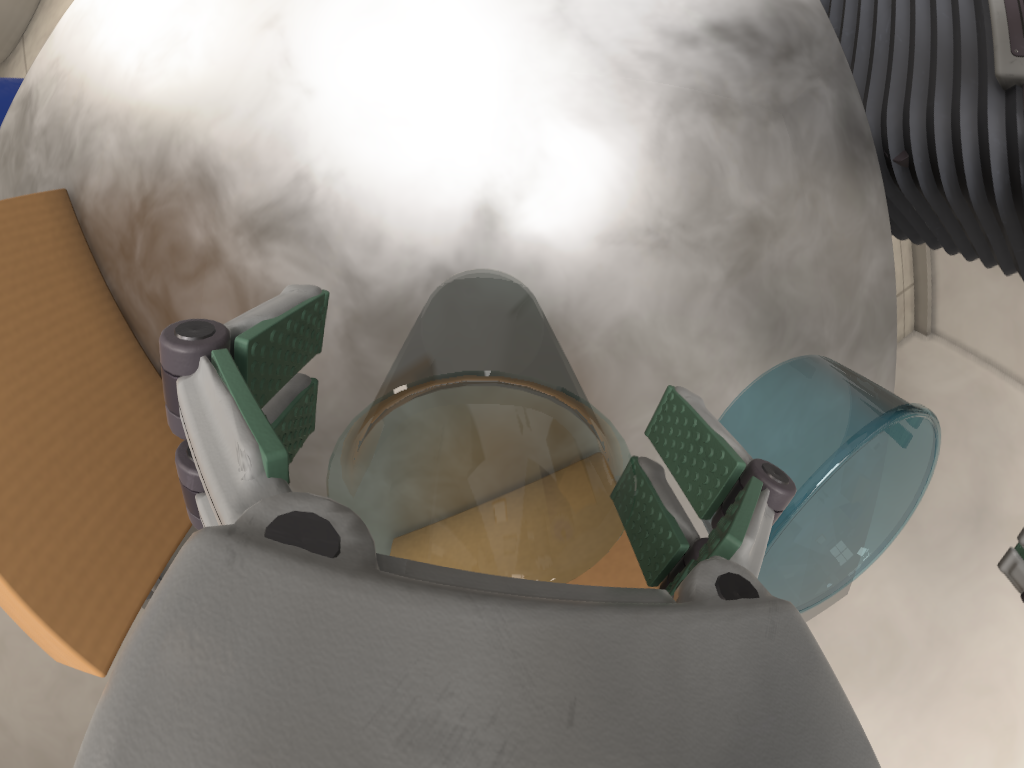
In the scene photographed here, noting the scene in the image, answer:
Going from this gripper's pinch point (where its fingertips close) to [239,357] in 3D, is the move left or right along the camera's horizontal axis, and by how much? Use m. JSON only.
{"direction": "left", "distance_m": 0.048}

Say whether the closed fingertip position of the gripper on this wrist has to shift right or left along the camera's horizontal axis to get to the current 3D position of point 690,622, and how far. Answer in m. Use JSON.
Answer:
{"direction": "right", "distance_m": 0.028}

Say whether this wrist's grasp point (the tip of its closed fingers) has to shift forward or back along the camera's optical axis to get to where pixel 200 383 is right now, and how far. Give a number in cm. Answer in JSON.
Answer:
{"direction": "back", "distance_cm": 7.3}

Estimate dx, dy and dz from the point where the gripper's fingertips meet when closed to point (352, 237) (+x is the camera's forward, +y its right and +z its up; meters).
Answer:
(0.093, -0.090, 0.098)

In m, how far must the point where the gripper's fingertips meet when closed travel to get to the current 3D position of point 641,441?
0.21

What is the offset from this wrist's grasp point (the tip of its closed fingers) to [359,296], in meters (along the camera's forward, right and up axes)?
(0.110, -0.089, 0.064)

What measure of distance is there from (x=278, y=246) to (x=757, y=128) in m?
0.33

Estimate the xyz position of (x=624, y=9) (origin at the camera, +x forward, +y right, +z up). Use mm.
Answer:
(165, 71, 235)

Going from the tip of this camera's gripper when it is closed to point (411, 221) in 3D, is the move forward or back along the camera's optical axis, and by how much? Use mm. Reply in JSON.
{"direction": "forward", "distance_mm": 93}

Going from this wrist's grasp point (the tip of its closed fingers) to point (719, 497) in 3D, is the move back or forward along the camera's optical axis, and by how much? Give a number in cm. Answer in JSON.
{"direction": "back", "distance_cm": 3.6}

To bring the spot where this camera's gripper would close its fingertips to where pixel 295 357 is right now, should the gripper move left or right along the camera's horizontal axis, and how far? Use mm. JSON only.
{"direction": "left", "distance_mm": 49}

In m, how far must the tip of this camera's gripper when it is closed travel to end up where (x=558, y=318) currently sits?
0.14

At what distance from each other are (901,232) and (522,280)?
682mm

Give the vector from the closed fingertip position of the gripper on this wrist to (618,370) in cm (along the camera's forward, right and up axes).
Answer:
(14.5, 8.3, 1.7)

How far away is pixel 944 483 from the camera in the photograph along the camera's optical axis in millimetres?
721

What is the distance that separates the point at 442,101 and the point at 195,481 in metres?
0.23

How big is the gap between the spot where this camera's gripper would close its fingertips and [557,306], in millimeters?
140

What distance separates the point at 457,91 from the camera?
188 millimetres

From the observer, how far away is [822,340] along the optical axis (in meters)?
0.27

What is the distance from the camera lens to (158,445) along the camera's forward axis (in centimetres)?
22.1
